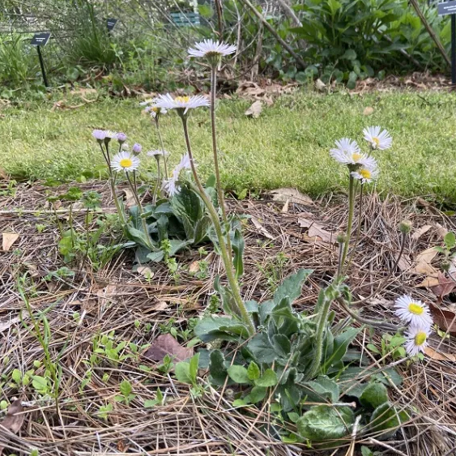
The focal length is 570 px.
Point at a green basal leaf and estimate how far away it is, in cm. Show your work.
Location: (325, 423)
Opposite edges: (296, 427), (351, 419)
Size in the image = √((351 - 296)² + (427 - 419)²) = 56 px
Actual size ≈ 5.2 cm
Distance = focal length × actual size / size in the image = 570 × 5.2 / 56 = 52.9 cm
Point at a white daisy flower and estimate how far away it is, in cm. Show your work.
Location: (181, 102)
Opposite edges: (153, 104), (209, 102)
Size in the image = √((209 - 153)² + (104 - 102)²) = 56 px
Actual size ≈ 5.2 cm
Distance = focal length × actual size / size in the image = 570 × 5.2 / 56 = 52.9 cm
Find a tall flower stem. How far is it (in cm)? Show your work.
Location: (219, 236)
Opposite edges: (181, 115), (250, 334)
Size in the image = √((250 - 181)² + (334 - 115)²) = 230 px
Actual size ≈ 23.4 cm
Distance = focal length × actual size / size in the image = 570 × 23.4 / 230 = 58.0 cm
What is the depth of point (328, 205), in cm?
98.1
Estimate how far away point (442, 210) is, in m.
0.952
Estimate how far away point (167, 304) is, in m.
0.718
